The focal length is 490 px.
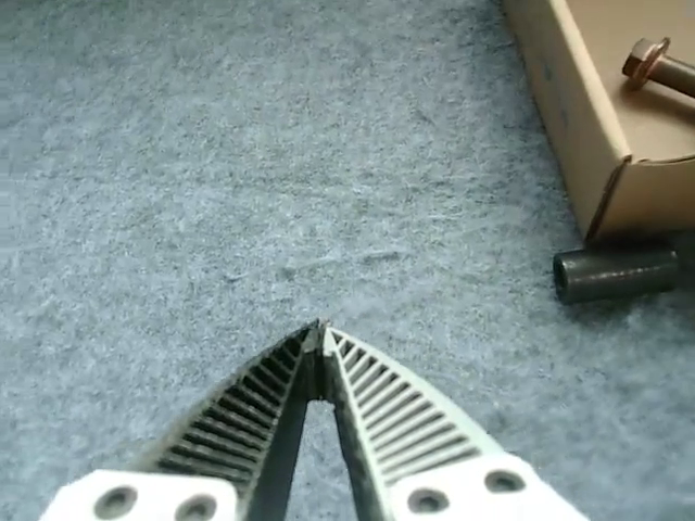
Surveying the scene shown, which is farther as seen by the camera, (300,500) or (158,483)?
(300,500)

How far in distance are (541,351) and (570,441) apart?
29mm

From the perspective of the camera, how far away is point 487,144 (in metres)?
0.209

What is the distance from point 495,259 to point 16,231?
0.242 m

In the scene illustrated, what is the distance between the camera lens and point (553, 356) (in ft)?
0.544

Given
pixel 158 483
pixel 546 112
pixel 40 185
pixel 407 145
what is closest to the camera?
pixel 158 483

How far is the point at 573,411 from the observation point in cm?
15.7

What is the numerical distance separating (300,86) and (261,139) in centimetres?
3.6

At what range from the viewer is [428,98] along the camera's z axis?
0.749 feet

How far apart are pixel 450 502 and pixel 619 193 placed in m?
0.117

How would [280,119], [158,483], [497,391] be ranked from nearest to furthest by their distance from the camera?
[158,483] → [497,391] → [280,119]

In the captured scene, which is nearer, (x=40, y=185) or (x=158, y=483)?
(x=158, y=483)

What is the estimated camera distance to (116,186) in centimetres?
25.5

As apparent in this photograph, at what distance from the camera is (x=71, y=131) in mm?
284

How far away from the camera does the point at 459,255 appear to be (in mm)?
190

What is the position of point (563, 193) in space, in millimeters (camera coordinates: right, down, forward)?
(84, -26, 191)

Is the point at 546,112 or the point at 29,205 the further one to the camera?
the point at 29,205

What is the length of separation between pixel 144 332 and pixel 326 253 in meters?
0.085

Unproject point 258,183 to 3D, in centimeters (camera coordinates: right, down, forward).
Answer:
(-4.2, -3.6, 23.1)

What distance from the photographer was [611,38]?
0.214 meters

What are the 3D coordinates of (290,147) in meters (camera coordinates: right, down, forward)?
(-0.027, -0.055, 0.236)

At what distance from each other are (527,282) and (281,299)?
95 millimetres

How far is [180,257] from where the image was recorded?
224 millimetres
